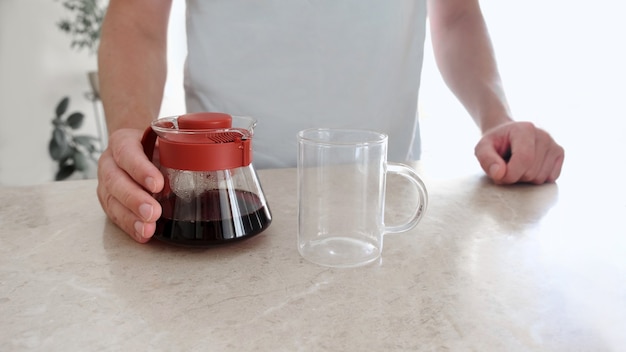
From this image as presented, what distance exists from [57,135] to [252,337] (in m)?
2.30

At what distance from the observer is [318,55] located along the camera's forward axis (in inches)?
42.4

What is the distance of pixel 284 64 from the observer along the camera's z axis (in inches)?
42.1

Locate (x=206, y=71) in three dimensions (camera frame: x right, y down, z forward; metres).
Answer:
(-0.22, -0.22, 1.08)

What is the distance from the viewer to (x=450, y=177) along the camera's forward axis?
3.12 feet

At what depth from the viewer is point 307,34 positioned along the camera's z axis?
3.49 feet

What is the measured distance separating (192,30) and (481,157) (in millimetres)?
629

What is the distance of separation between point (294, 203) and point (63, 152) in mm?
2021

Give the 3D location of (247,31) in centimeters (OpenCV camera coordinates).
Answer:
(-13, -29, 105)

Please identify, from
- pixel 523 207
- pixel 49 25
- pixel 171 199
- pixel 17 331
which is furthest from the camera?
pixel 49 25

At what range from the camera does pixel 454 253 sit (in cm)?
62

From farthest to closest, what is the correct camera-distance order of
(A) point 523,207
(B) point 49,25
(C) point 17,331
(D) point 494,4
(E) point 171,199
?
1. (D) point 494,4
2. (B) point 49,25
3. (A) point 523,207
4. (E) point 171,199
5. (C) point 17,331

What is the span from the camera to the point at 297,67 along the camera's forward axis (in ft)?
3.52

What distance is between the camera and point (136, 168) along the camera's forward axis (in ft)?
2.00

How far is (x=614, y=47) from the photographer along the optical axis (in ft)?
9.98

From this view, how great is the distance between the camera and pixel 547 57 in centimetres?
318

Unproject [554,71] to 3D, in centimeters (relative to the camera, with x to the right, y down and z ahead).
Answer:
(150, -65, 323)

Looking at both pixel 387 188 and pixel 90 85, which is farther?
pixel 90 85

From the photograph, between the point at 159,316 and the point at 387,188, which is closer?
the point at 159,316

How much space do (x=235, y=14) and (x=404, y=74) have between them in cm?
40

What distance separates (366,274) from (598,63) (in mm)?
3155

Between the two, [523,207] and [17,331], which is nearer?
[17,331]

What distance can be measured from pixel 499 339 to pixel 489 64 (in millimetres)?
859
